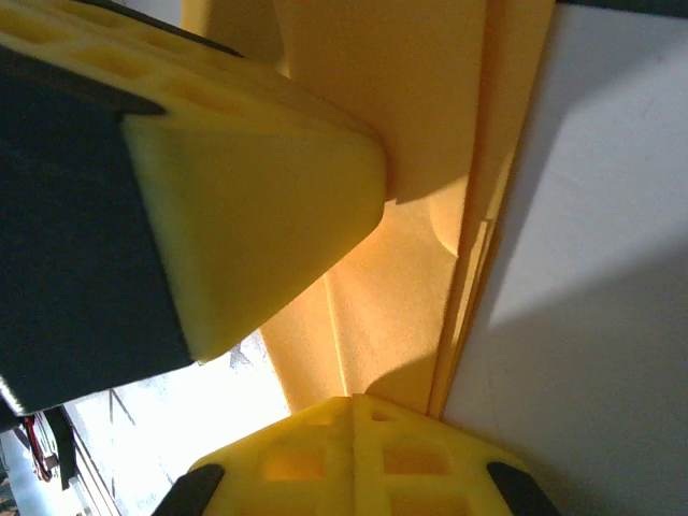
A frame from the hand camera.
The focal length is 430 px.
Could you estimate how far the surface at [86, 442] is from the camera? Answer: Somewhere near 29.3 centimetres.
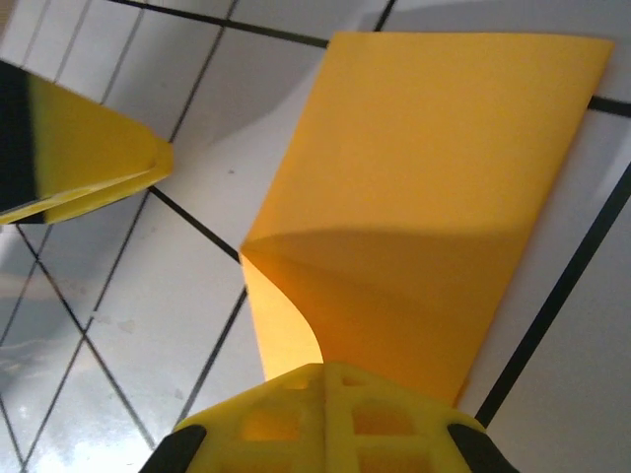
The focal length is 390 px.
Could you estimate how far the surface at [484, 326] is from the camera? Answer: Somewhere near 11.3 centimetres.
